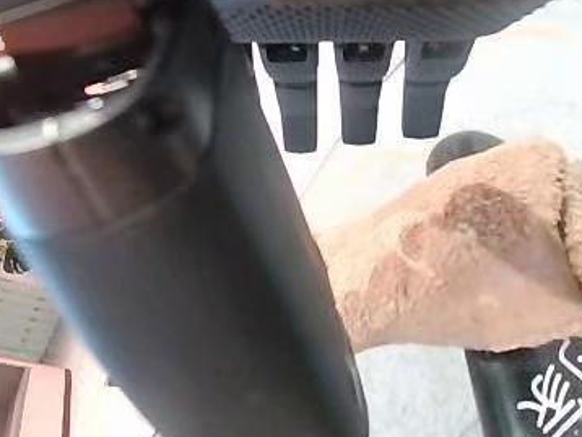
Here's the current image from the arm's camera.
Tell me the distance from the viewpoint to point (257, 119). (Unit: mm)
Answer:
71
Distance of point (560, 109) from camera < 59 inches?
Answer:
yes
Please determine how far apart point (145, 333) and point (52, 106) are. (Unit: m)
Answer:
0.032
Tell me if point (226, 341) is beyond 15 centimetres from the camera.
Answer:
no
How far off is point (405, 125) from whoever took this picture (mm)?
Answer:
154
